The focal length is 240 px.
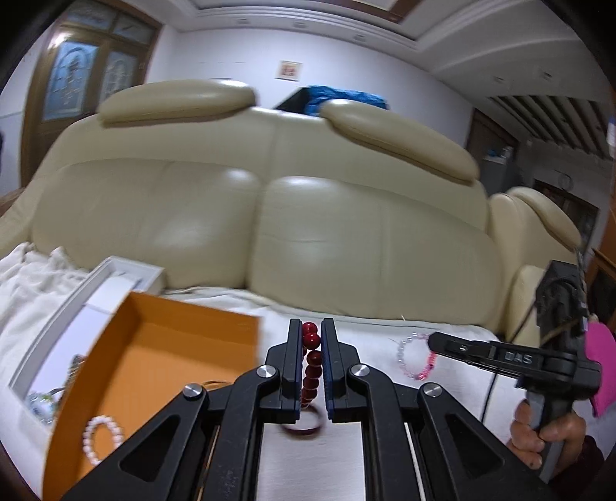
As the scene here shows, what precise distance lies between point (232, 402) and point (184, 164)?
0.56 m

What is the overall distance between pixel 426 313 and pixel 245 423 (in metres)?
0.50

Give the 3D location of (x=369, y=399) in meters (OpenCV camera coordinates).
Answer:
(0.019, 0.042, 0.063)

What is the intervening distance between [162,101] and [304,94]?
0.54 m

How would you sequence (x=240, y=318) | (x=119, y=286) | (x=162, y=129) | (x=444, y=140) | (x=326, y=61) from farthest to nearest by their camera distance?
(x=326, y=61) → (x=444, y=140) → (x=162, y=129) → (x=119, y=286) → (x=240, y=318)

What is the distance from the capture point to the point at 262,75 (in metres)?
2.84

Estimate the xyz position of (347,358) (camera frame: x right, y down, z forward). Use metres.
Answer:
(0.015, 0.036, 0.086)

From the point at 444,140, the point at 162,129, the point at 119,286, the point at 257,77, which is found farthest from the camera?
the point at 257,77

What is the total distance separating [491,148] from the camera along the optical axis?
3163 millimetres

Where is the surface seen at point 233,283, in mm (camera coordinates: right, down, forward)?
(-146, 38, 449)

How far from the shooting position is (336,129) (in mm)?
540

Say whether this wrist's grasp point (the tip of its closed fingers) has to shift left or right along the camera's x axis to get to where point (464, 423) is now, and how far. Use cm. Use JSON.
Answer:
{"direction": "right", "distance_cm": 4.6}

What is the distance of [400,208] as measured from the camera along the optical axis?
1.584 ft

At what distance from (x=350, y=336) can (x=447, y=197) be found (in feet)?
1.66

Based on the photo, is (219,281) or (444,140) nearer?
(219,281)

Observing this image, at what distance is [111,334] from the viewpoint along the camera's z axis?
0.22 metres

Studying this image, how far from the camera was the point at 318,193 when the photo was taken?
469 millimetres

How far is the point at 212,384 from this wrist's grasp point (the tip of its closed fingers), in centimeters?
20.6

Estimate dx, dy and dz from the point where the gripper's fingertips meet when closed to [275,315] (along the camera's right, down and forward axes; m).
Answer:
(-0.057, 0.055, 0.282)

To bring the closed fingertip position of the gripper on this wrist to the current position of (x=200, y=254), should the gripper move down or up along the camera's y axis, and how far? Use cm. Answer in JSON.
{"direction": "up", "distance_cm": 5.3}

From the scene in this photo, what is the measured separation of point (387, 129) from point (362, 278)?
400 mm

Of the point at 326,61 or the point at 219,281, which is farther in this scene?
the point at 326,61

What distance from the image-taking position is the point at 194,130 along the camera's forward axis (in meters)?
0.49

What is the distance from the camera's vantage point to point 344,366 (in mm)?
80

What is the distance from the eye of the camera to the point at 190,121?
481mm

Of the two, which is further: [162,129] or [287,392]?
[162,129]

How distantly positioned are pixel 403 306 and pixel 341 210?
0.753ft
